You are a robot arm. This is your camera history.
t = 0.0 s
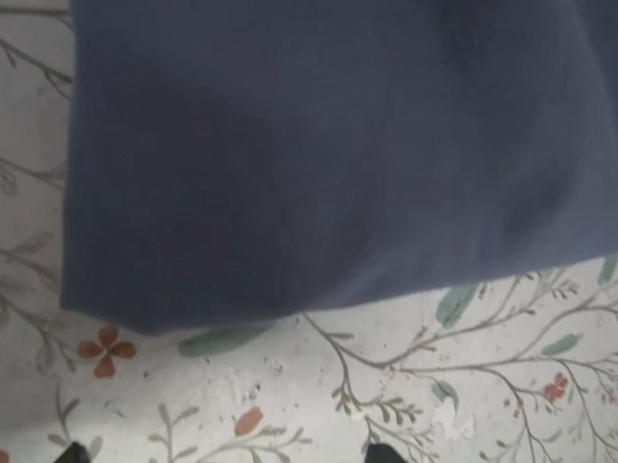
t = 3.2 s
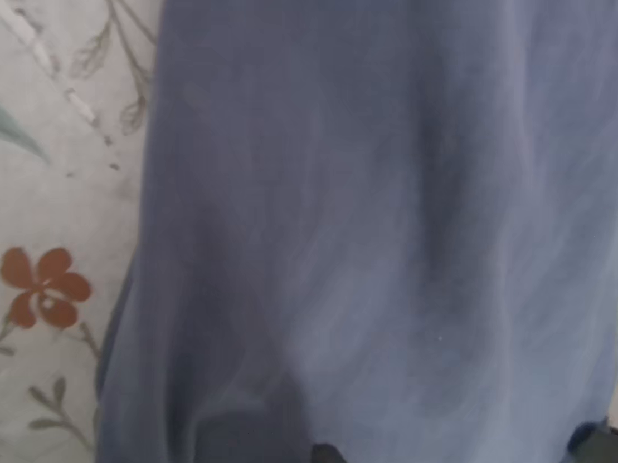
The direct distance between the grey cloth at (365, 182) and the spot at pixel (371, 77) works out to 2.3 cm.
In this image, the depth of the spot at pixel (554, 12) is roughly 12.7 cm.
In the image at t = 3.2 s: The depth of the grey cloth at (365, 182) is 10.1 cm.
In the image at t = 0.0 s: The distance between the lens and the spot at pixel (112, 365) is 9.7 cm.
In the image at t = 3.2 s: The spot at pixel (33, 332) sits 7.4 cm from the camera.
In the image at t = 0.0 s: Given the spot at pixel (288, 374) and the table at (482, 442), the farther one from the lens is the table at (482, 442).
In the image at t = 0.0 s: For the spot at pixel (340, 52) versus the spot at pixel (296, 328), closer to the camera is the spot at pixel (340, 52).
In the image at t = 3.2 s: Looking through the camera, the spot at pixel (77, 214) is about 7.7 cm away.
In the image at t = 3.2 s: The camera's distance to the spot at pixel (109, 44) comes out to 7.7 cm.
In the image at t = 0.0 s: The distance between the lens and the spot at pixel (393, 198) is 11.7 cm.
